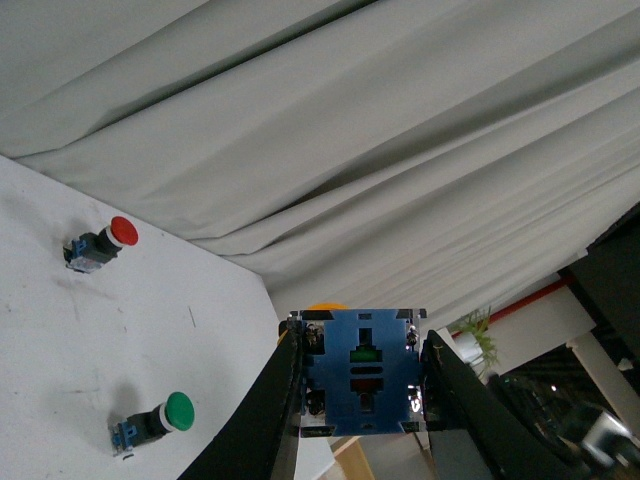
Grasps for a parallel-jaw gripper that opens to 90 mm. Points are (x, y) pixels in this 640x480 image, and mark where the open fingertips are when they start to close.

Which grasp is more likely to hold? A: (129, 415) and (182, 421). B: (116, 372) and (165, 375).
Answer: A

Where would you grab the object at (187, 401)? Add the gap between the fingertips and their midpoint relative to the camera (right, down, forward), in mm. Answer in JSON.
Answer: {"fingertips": [[140, 397], [178, 440]], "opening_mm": 62, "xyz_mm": [-160, 173, 394]}

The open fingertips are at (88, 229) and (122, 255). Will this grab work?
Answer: Yes

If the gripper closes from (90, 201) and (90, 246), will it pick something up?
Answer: No

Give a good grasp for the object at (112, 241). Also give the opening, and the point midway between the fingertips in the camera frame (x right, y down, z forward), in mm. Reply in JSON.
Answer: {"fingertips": [[90, 220], [122, 261]], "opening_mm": 58, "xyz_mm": [-248, -5, 460]}

